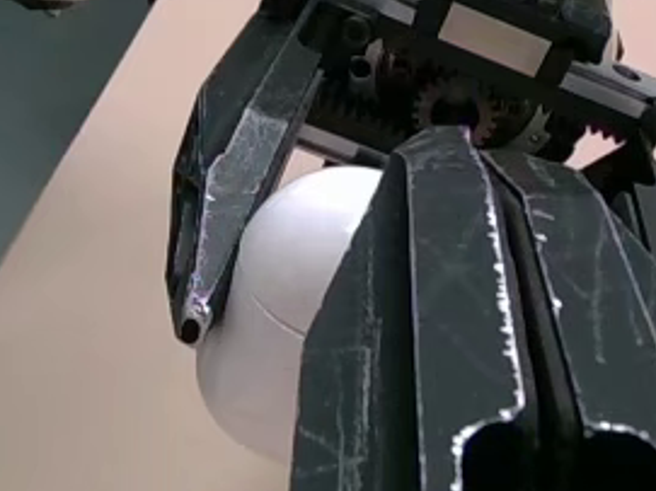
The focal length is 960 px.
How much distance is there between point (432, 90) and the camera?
173 millimetres

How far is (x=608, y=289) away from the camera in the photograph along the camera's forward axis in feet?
0.221

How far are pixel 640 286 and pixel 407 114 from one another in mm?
112

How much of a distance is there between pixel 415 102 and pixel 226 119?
0.142 feet

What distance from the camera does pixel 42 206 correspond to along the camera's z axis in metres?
0.369

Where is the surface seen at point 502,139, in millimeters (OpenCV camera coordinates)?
(32, -20, 176)

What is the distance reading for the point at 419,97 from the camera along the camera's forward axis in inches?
6.86

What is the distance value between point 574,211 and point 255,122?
79 mm

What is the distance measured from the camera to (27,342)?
334 millimetres

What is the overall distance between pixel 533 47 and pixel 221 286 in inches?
2.81

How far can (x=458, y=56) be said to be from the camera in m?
0.162

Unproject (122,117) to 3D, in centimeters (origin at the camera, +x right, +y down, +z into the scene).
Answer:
(-8.8, -5.6, 41.8)

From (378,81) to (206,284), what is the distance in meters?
0.067

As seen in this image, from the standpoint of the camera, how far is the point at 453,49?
16.1 cm

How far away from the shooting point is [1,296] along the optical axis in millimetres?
341

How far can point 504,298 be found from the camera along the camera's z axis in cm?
6.6

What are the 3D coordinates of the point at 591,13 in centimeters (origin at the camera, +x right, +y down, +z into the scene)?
(4.5, -4.0, 15.8)

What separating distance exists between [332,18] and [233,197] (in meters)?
0.045
